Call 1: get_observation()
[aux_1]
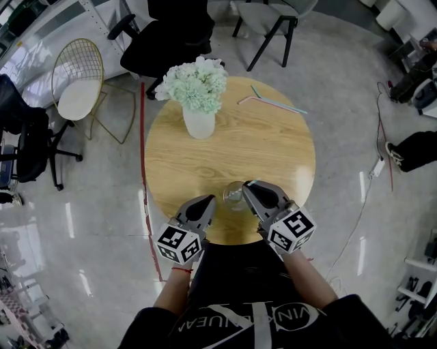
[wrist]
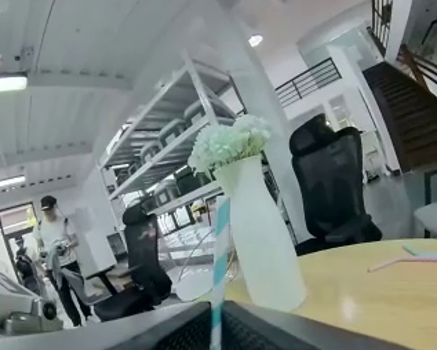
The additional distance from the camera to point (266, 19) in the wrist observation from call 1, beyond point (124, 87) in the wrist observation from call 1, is 2.40 m.
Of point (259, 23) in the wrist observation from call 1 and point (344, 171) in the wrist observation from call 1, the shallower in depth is point (344, 171) in the wrist observation from call 1.
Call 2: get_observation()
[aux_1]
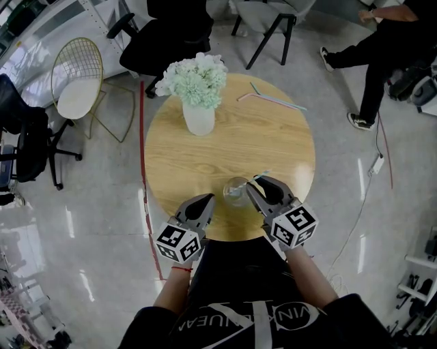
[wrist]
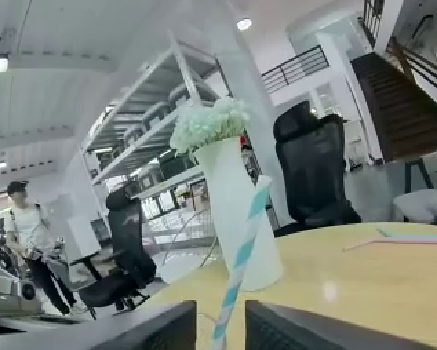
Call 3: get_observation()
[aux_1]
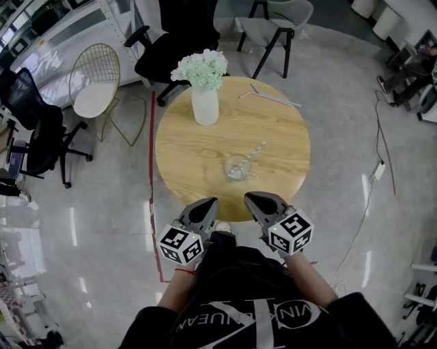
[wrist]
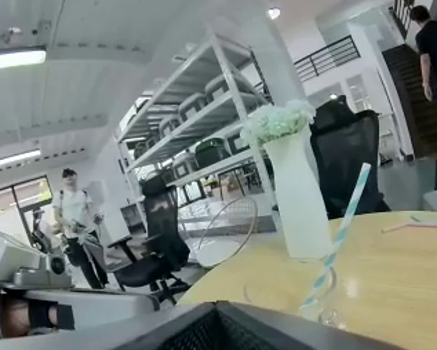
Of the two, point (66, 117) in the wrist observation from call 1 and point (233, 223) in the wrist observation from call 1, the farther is point (66, 117) in the wrist observation from call 1.
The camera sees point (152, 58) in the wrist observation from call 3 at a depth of 2.59 m.
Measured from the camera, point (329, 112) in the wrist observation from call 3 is 1.15 m away.
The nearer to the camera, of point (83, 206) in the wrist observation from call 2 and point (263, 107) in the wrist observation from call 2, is point (263, 107) in the wrist observation from call 2.
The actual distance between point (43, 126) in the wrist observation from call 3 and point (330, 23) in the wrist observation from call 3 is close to 7.94 m.
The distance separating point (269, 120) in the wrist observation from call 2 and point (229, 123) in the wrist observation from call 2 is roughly 1.35 m.
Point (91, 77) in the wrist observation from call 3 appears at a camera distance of 2.60 m.
